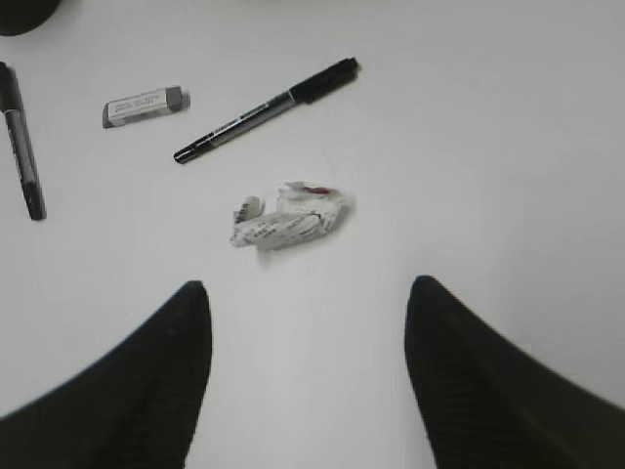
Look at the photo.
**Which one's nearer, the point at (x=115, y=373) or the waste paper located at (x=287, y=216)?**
point at (x=115, y=373)

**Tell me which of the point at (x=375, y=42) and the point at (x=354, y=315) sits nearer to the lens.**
point at (x=354, y=315)

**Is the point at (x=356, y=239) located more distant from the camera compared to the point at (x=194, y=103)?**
no

